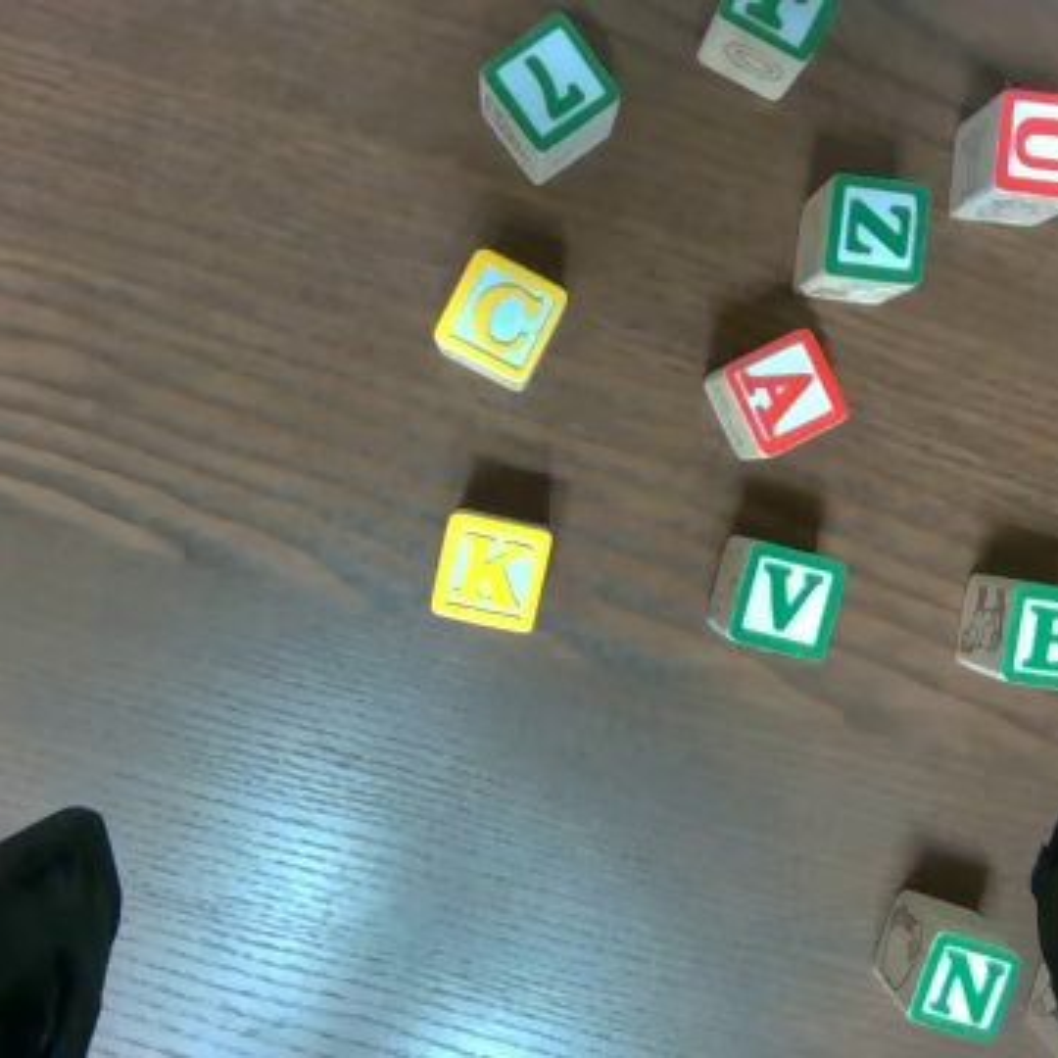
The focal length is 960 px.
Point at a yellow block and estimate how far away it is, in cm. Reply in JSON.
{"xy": [492, 568], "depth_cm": 27.5}
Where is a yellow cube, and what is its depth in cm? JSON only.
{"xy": [506, 307], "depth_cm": 27.1}
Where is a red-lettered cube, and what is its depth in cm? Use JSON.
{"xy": [774, 395], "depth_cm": 27.7}
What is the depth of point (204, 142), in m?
0.292
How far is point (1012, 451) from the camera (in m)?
0.314
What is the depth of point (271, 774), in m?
0.303
